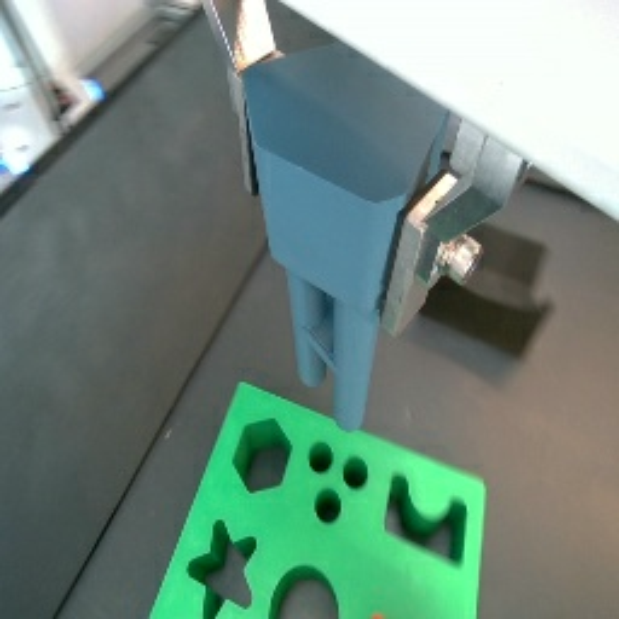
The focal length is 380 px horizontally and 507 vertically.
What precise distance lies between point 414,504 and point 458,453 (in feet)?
0.30

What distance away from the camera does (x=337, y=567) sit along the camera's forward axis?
29.4 cm

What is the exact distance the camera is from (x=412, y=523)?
1.085ft

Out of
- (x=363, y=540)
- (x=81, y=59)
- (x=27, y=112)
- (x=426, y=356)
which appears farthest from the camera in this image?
(x=81, y=59)

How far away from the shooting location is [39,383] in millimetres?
341

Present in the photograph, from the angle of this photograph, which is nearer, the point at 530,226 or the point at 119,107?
the point at 119,107

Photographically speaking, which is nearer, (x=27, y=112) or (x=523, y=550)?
(x=523, y=550)

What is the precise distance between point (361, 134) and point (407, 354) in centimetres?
33.3

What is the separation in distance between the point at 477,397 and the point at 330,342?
0.27 m

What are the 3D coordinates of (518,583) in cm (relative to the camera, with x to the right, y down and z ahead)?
(18.7, 17.6, 32.3)

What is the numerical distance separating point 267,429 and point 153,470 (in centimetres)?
12.9

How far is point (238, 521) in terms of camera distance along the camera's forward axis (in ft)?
1.03

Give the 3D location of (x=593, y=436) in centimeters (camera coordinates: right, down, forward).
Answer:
(29.1, 9.3, 37.4)

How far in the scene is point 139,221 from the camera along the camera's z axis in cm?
40.9

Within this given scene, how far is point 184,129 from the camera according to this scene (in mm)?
450

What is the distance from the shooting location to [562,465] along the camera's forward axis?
36.3 centimetres

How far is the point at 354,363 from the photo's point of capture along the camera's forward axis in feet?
0.58

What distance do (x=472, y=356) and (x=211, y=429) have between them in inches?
11.59

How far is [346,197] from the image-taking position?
0.12 m

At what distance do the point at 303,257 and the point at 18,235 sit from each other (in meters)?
0.33

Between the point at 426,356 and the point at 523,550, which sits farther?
the point at 426,356

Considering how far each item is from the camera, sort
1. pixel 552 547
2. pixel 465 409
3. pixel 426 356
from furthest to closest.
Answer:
pixel 426 356 → pixel 465 409 → pixel 552 547

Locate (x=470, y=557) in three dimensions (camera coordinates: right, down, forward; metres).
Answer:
(0.130, 0.143, 0.291)
